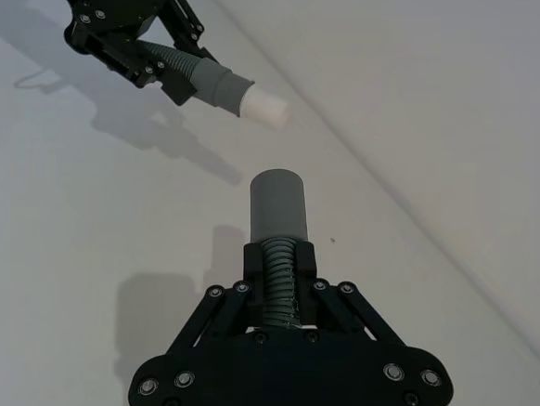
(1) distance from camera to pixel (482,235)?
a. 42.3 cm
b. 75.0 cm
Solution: a. 42.3 cm
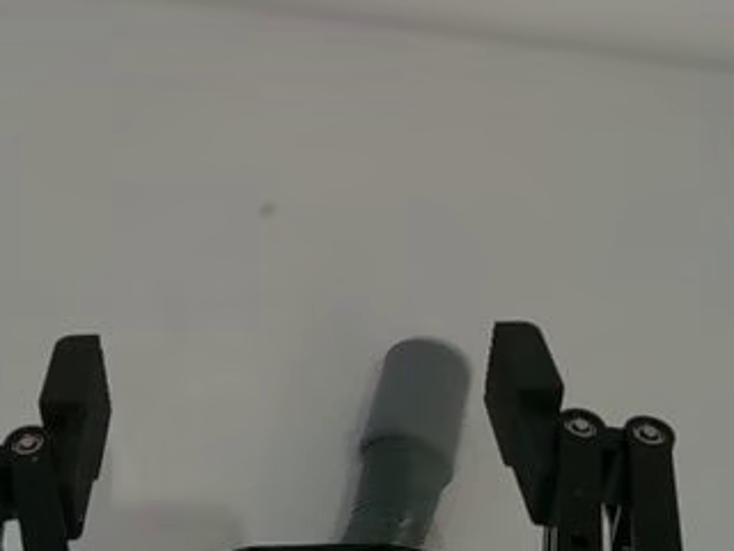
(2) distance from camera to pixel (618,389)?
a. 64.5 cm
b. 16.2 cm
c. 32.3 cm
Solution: c. 32.3 cm
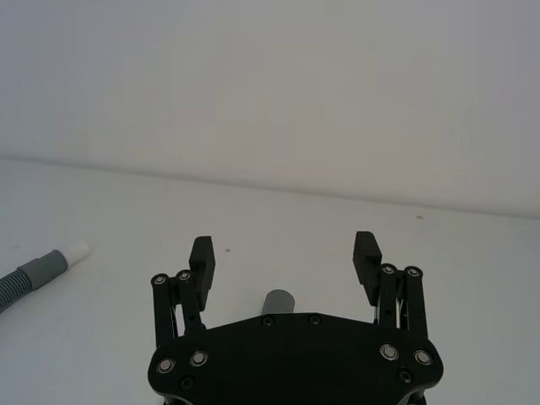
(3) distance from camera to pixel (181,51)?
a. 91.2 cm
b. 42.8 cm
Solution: b. 42.8 cm
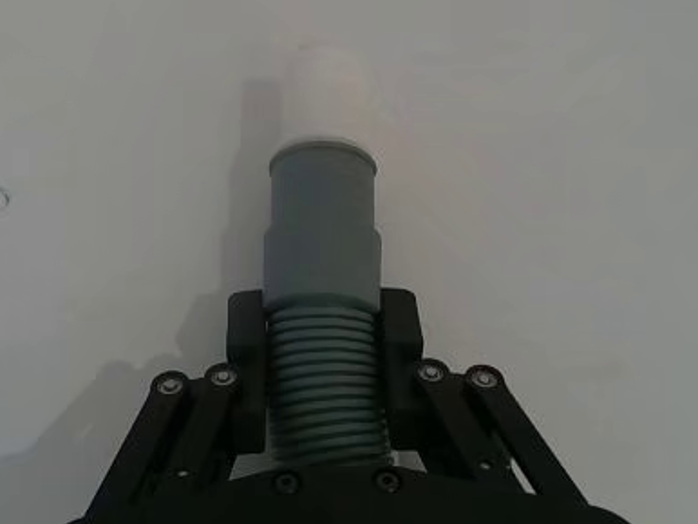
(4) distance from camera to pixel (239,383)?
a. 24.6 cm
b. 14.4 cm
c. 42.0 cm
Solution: b. 14.4 cm
